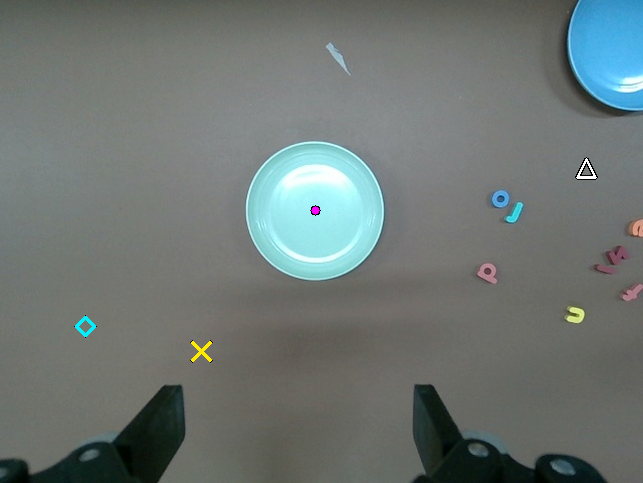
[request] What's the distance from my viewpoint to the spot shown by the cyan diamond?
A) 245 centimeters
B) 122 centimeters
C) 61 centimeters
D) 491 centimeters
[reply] C
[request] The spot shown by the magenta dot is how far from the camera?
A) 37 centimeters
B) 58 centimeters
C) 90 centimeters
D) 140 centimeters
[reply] B
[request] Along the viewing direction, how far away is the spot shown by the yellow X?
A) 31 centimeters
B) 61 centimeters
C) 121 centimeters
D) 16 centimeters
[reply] B
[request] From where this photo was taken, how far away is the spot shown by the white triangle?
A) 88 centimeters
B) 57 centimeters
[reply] B
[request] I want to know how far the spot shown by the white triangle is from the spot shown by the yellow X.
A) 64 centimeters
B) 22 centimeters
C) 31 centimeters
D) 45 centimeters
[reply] A
